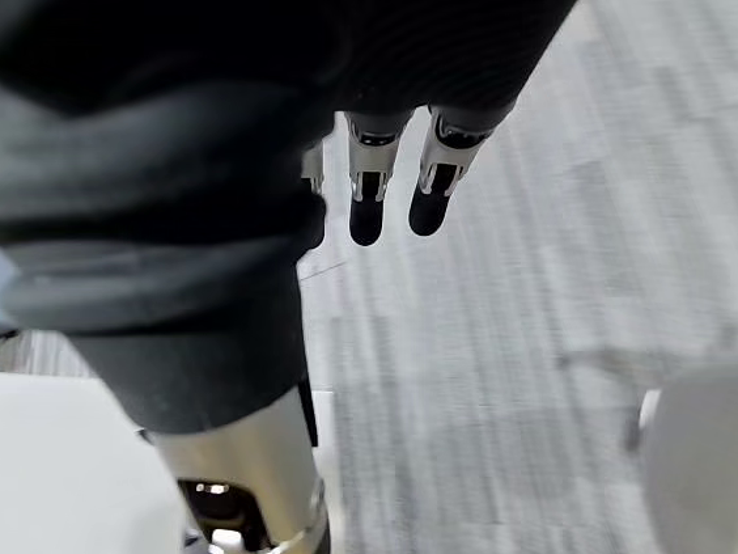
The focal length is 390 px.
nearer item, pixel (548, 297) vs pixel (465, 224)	pixel (548, 297)
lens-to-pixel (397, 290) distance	67.0 cm
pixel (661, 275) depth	48.7 cm
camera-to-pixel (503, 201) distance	60.4 cm
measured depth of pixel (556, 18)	7.1 cm
